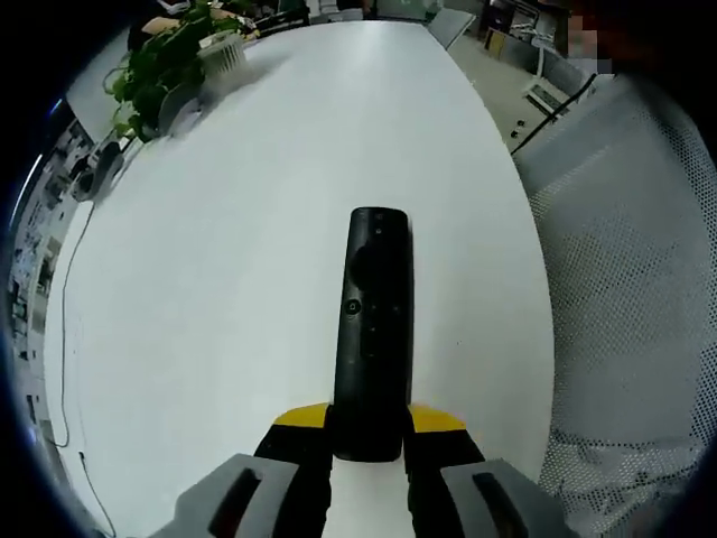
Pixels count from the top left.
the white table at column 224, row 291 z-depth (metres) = 0.15
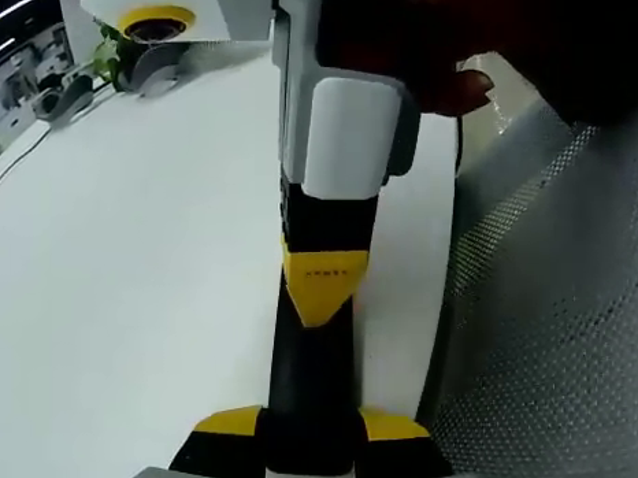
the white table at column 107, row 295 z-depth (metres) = 0.15
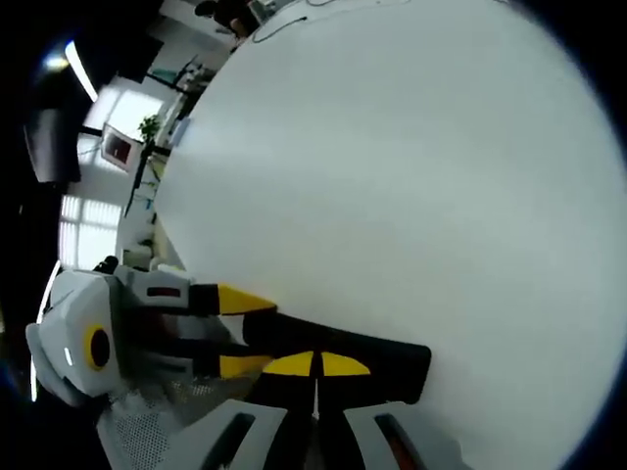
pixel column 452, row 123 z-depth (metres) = 0.10
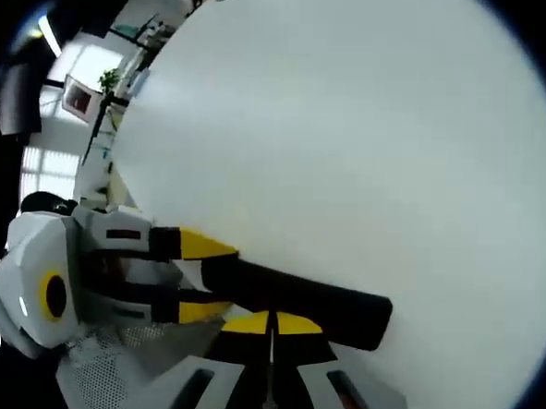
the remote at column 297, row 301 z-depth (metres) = 0.11
